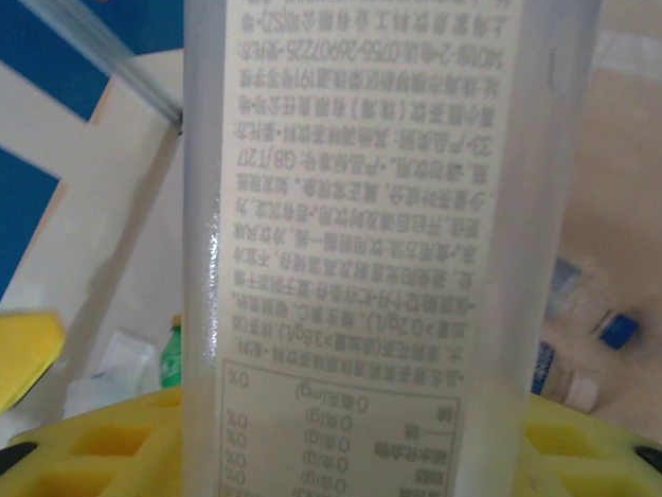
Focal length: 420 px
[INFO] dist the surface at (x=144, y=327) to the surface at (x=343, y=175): 68.8 centimetres
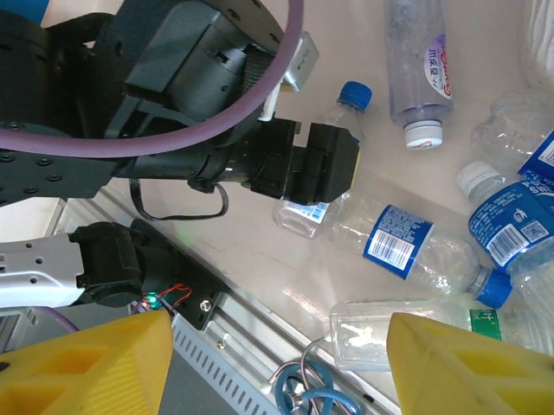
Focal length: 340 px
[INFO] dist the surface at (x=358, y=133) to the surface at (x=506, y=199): 15.2 centimetres
